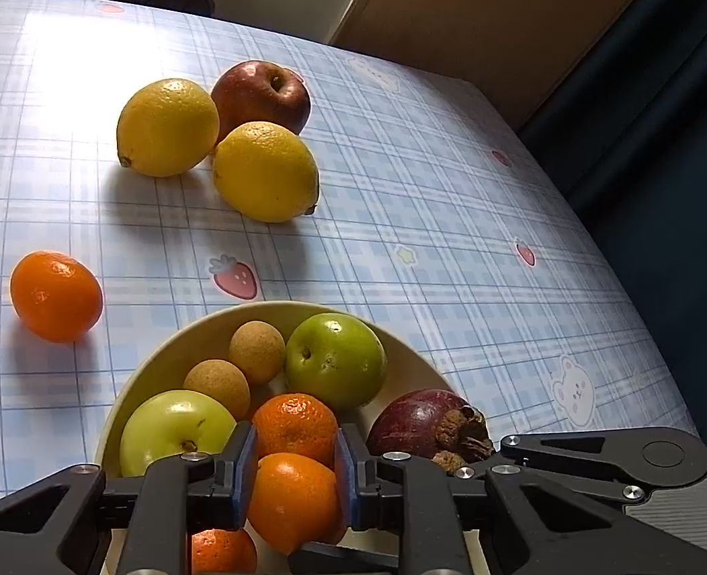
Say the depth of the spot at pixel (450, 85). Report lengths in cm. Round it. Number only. 64
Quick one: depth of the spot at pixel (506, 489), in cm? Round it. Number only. 9
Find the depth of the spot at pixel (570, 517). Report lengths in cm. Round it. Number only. 8
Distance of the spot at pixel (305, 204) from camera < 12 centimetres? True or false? false
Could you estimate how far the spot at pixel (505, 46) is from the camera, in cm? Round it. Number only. 65
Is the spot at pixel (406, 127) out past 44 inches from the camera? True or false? false
